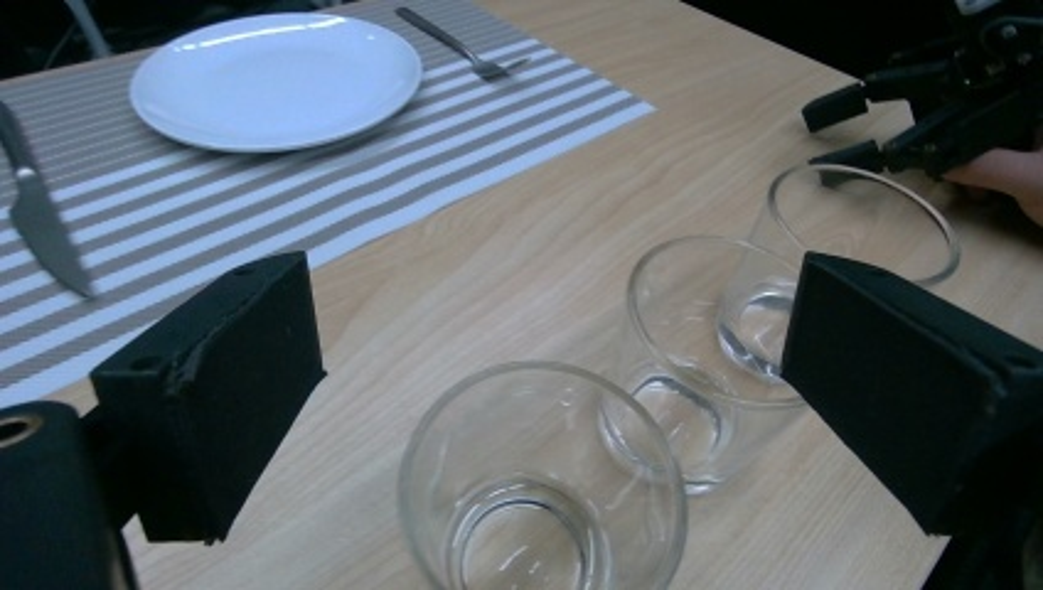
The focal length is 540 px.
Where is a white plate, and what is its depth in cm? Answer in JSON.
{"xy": [279, 82], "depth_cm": 40.2}
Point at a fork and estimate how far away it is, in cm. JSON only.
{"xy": [461, 45], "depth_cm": 46.9}
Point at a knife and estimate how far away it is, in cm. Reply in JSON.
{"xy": [35, 207], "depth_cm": 30.5}
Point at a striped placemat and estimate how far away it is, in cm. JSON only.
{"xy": [372, 173], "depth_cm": 34.9}
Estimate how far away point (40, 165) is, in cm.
33.2
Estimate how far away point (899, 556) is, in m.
0.211
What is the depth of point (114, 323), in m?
0.260
